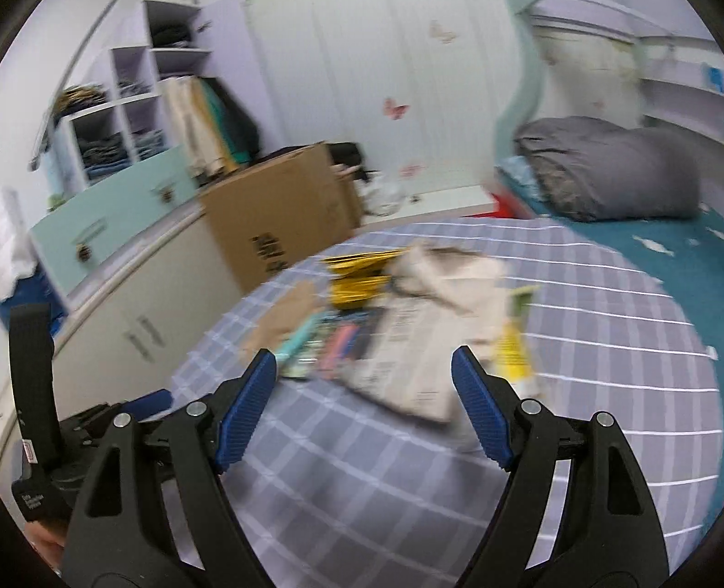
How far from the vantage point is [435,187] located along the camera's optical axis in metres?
1.43

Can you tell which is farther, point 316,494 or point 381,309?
point 381,309

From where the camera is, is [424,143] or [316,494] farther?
[424,143]

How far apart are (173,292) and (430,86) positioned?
56.65 inches

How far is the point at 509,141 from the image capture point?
116.5 cm

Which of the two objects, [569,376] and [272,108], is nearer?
[569,376]

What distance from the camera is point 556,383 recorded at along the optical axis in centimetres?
16.1

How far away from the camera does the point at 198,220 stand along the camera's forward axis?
36.34 inches

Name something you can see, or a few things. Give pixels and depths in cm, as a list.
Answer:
- newspaper (418, 334): 19.1 cm
- yellow packet (512, 348): 14.8 cm

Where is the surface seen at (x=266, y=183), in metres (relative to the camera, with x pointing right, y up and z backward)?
(-0.306, 0.351, -0.822)

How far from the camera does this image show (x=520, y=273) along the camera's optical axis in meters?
0.27

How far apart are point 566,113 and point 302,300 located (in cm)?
165.2

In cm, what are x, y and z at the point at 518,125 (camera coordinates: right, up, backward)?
(80.9, 85.2, -110.2)

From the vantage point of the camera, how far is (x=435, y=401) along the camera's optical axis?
149 millimetres

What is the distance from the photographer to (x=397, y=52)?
1.00m

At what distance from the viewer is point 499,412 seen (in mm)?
72

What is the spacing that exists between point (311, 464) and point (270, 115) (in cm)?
157.0

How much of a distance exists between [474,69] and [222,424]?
158.0 cm
